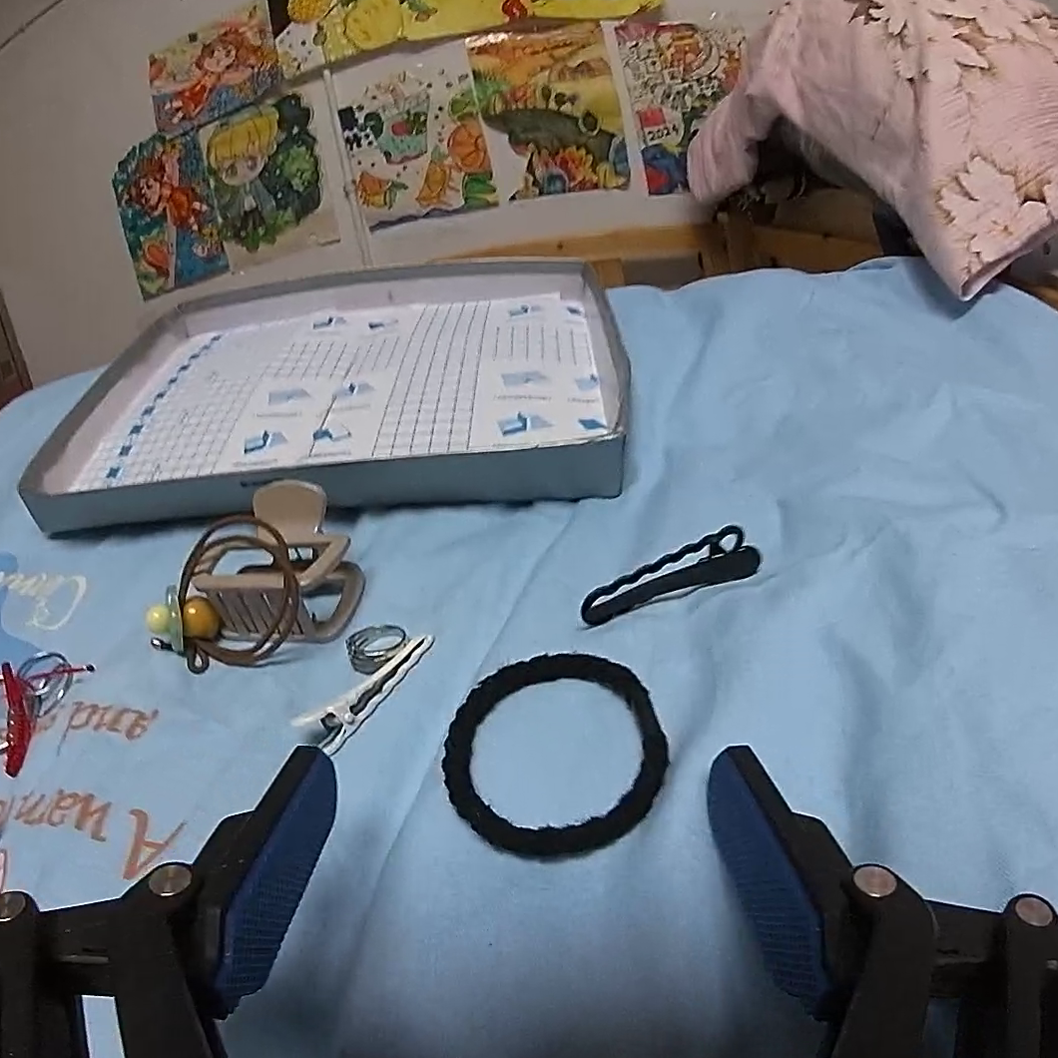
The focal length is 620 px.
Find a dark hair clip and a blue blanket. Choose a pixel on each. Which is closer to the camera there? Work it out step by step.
Dark hair clip: at (731, 560), depth ≈ 17.6 cm
Blue blanket: at (1013, 646), depth ≈ 10.8 cm
Comparison: 10.8 < 17.6
Closer to the camera: blue blanket
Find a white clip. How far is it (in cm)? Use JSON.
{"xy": [337, 718], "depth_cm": 17.3}
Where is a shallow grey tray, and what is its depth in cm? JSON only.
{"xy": [564, 470], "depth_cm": 25.7}
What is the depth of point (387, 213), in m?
1.012
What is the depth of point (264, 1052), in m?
0.093
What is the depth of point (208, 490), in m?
0.263
